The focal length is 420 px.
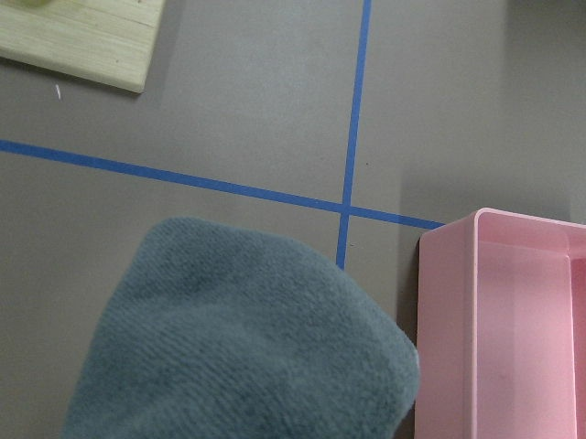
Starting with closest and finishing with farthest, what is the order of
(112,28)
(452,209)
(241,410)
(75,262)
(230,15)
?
1. (241,410)
2. (75,262)
3. (112,28)
4. (230,15)
5. (452,209)

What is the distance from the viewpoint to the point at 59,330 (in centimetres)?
36.4

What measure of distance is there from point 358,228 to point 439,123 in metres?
0.174

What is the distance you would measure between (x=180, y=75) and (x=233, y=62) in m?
0.058

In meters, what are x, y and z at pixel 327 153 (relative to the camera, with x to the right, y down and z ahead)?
(0.037, -0.072, 0.467)

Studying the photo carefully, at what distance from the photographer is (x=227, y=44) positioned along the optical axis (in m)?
0.451

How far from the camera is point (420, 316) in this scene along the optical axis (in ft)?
1.480

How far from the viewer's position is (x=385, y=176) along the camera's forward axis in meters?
0.484

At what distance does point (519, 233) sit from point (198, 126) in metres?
0.364

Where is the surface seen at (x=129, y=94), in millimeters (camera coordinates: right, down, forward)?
(-160, -120, 412)

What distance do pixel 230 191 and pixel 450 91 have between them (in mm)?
312

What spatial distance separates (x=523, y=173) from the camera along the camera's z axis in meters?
0.546

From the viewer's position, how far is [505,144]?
1.790 ft

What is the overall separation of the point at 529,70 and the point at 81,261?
23.65 inches

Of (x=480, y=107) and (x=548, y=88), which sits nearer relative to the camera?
(x=480, y=107)

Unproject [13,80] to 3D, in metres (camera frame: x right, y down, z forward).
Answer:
(-0.255, -0.126, 0.383)

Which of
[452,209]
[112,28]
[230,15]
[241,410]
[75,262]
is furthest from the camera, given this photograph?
[452,209]

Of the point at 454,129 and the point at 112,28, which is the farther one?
the point at 454,129

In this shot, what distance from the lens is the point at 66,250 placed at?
14.76 inches

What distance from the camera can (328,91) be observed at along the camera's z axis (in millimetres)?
479

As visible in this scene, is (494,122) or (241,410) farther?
(494,122)

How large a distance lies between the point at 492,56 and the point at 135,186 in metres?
0.482

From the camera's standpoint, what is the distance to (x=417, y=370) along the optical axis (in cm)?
12.6
